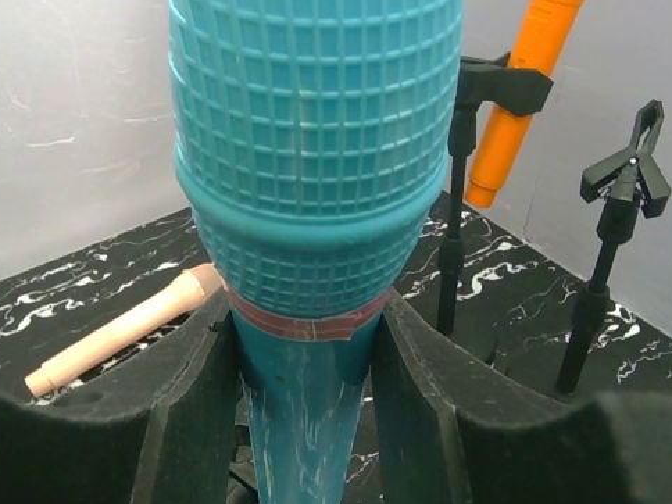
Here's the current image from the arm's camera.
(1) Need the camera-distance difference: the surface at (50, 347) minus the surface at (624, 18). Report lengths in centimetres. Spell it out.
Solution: Twelve centimetres.
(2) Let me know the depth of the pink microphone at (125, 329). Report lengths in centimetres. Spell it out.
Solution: Sixty centimetres.
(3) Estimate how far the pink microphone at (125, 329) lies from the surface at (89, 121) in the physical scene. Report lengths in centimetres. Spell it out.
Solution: Thirty-one centimetres.
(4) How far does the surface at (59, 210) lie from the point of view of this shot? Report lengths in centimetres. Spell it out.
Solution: Seventy-seven centimetres.
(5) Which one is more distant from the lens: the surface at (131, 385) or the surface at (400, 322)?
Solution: The surface at (400, 322).
